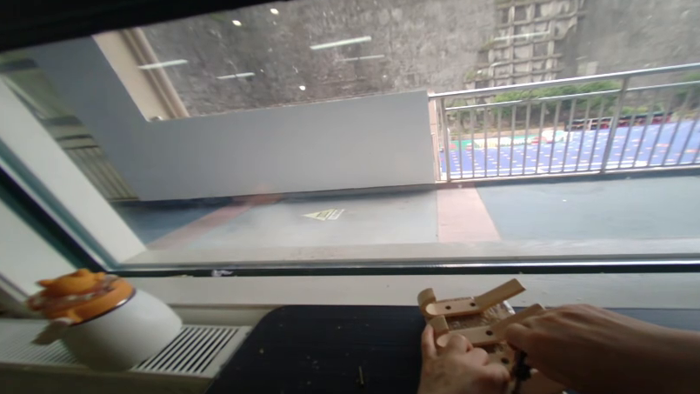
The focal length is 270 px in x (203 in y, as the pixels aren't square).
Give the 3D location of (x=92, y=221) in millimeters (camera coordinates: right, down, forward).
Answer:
(-711, 95, 904)

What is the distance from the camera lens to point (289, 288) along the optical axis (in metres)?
0.591

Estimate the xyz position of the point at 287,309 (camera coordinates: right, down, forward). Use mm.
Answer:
(-112, 279, 526)

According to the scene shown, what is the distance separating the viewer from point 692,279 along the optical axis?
0.362 meters

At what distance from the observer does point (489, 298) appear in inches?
14.29

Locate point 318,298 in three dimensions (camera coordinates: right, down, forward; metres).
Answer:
(-0.056, 0.262, 0.536)

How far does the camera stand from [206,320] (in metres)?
0.552

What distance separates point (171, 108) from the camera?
3.386m

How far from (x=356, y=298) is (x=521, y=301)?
0.968 ft

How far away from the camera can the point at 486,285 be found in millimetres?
486

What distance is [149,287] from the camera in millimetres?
730

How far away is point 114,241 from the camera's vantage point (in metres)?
0.923

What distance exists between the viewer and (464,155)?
2.664 meters

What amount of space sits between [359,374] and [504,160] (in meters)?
2.826
